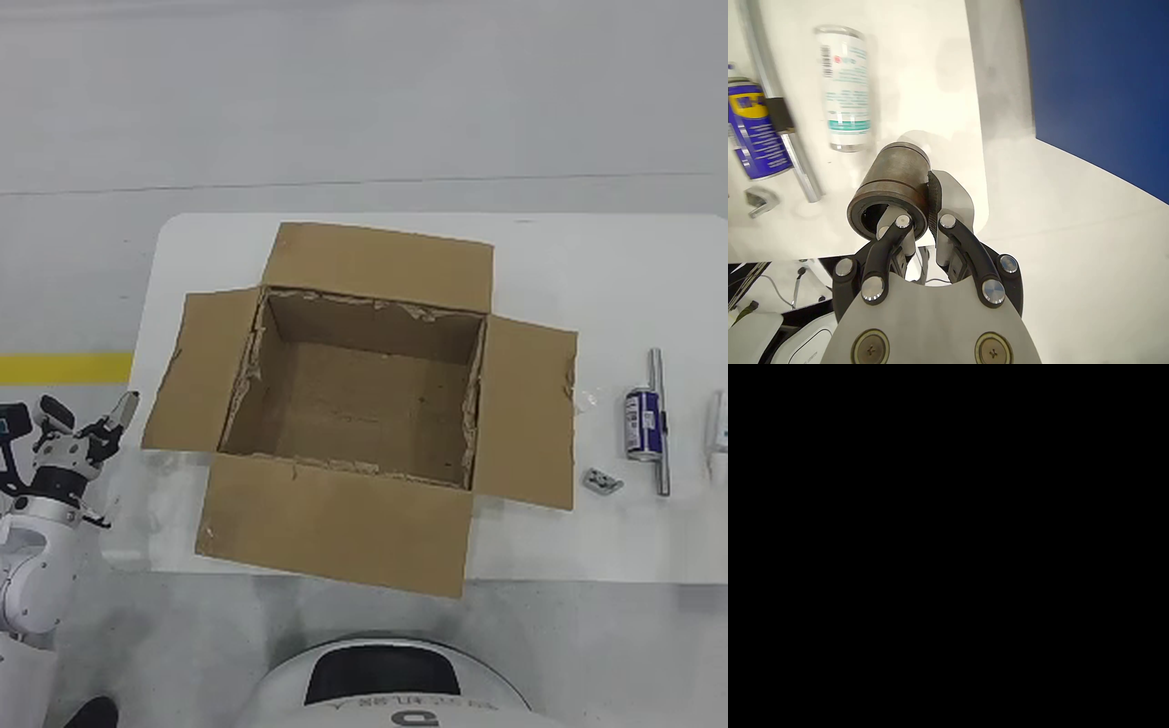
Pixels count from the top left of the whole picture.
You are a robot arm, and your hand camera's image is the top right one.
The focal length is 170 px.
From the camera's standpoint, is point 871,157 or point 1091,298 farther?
point 1091,298

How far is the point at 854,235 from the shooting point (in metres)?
0.250

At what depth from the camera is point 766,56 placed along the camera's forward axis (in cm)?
14.9

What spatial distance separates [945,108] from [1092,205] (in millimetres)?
1213

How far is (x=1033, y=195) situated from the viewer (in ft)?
3.008

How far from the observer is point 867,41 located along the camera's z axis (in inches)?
5.68

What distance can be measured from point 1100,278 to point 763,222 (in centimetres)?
194.2

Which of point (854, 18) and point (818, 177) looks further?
point (818, 177)

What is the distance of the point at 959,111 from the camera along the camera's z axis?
165 mm

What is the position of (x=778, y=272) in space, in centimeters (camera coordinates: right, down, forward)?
(-128.8, 76.5, 128.2)

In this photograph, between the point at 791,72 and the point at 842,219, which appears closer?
the point at 791,72

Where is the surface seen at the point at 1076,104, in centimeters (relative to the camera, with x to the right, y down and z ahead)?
(39.2, -20.6, 43.8)

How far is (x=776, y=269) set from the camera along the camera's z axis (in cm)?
126.5

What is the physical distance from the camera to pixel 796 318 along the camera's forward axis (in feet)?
1.731

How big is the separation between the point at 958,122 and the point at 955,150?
3.0 centimetres

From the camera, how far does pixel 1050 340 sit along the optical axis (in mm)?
1570

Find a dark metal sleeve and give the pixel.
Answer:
(893,175)

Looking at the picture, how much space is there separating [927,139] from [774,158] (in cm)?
16.1
